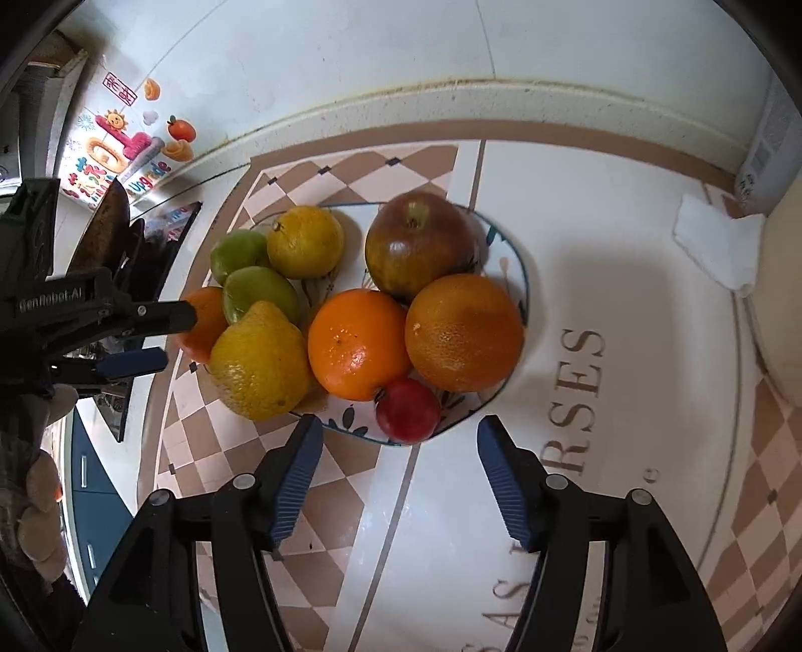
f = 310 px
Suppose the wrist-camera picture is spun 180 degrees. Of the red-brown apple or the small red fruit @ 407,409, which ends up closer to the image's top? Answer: the small red fruit
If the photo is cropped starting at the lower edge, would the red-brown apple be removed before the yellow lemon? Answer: no
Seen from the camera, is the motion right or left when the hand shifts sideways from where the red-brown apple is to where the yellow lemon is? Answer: left
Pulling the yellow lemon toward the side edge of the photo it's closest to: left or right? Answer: left
